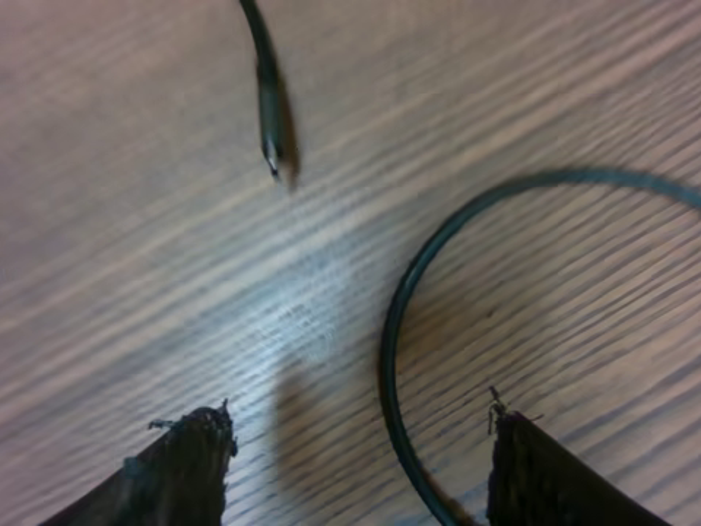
Q: How far does the camera sit from the point at (529, 27)?
A: 16.0 centimeters
Q: How distant is the point at (196, 453) from the point at (251, 503)?
A: 8.5 centimeters
Q: Now determine: the point at (196, 453) or the point at (481, 82), which is farther from the camera?
A: The point at (481, 82)
Q: What's the depth of the point at (479, 162) in this frame?
A: 15.6 centimeters
